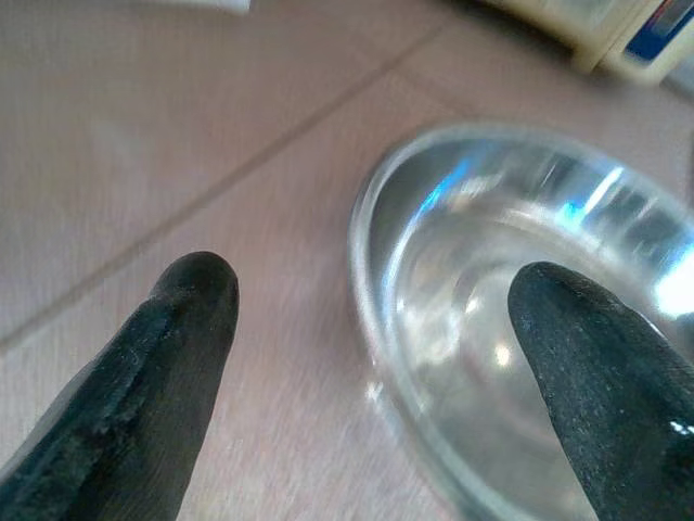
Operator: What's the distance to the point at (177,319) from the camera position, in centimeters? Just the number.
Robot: 7
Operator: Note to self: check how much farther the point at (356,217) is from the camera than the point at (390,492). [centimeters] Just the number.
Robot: 5
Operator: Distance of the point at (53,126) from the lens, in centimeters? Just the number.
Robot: 16
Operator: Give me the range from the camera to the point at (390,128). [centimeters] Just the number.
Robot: 21
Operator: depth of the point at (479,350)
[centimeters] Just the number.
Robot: 15
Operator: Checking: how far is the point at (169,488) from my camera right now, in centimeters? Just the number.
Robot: 7
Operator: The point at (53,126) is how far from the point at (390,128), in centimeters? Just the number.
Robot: 14
